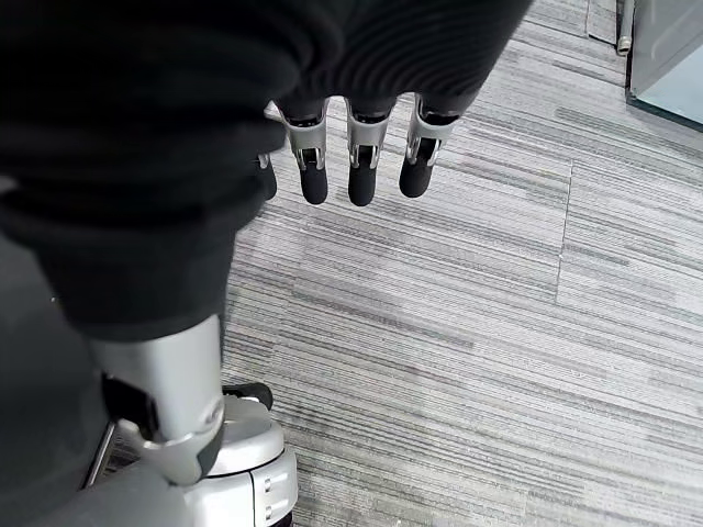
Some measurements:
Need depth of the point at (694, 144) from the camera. 0.693 metres
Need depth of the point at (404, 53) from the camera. 0.068 metres
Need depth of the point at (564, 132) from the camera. 0.689 metres
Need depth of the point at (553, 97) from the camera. 0.707 metres
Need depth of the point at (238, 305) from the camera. 0.599 metres
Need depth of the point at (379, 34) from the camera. 0.062 metres
